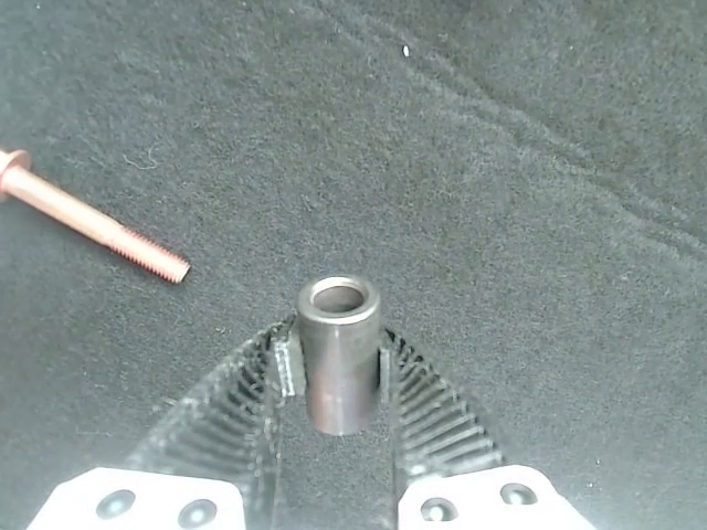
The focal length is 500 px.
(1) which one closer to camera, the surface at column 495, row 265 or the dark metal sleeve @ column 340, row 354?
Solution: the dark metal sleeve @ column 340, row 354
(2) checking depth order, the surface at column 307, row 475 or the surface at column 583, row 56 nearer the camera?
Solution: the surface at column 583, row 56
(3) At what distance from the camera does the surface at column 567, row 437 appear?
Solution: 220 mm
(4) Tell me: the surface at column 266, row 89 or the surface at column 645, row 493, which is nearer the camera?
Solution: the surface at column 266, row 89
(5) Let me know the depth of the surface at column 324, row 412.
Solution: 126 mm
